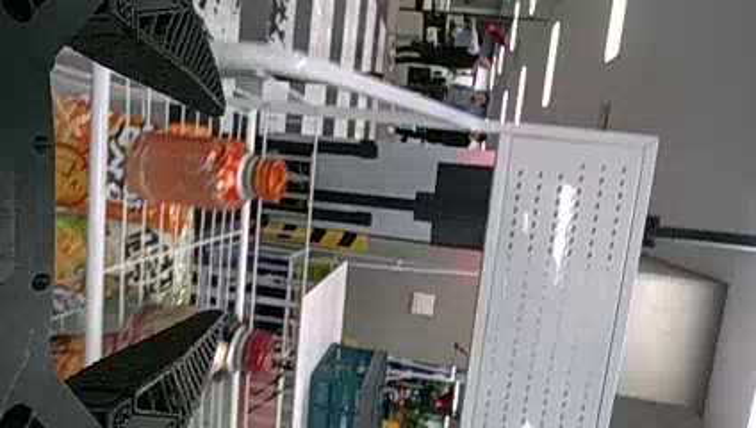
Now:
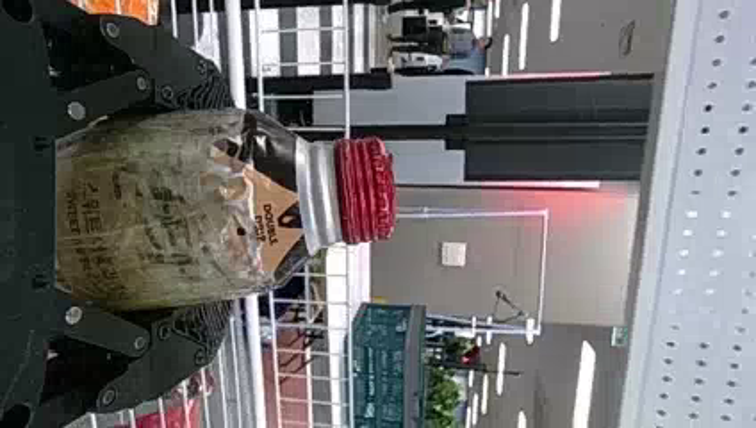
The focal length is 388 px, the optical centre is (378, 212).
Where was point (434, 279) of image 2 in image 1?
[405, 325]
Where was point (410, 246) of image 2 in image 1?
[385, 293]
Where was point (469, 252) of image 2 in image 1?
[437, 304]
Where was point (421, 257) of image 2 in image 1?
[394, 304]
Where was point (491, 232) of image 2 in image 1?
[458, 288]
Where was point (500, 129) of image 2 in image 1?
[459, 208]
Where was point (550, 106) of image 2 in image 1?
hidden
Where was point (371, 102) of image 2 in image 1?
[362, 161]
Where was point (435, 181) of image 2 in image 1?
[413, 236]
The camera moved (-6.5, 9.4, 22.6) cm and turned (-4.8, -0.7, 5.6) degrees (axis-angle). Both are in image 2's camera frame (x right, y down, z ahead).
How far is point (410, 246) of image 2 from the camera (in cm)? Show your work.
Match in image 1: (385, 293)
Lens distortion: small
With the camera's turn undone = (385, 293) rotated by (4.8, 0.7, -5.6) degrees = (396, 258)
Parallax in x = 396 − 410 = -14 px
Pixels from centre = 396 − 378 = 18 px
Depth = (focal length × move right − pixels from centre × move ahead) / parallax = (388 × (-6.5) − 18 × 22.6) / (-14) = (-2522 − 406.8) / (-14) = -2928.8 / (-14) = 209.2 cm
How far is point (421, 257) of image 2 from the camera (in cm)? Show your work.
Match in image 1: (394, 304)
Lens distortion: small
With the camera's turn undone = (394, 304) rotated by (4.8, 0.7, -5.6) degrees = (406, 268)
Parallax in x = 406 − 421 = -15 px
Pixels from centre = 406 − 378 = 28 px
Depth = (focal length × move right − pixels from centre × move ahead) / parallax = (388 × (-6.5) − 28 × 22.6) / (-15) = (-2522 − 632.8) / (-15) = -3154.8 / (-15) = 210.3 cm
